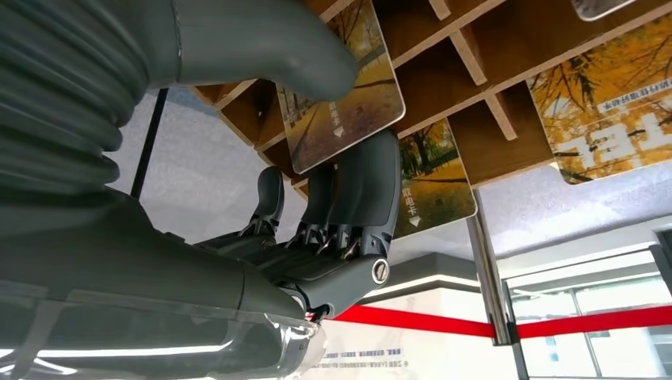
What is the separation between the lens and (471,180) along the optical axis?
154 millimetres

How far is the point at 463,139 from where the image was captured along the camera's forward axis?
162 millimetres

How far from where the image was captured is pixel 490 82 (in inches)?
5.04
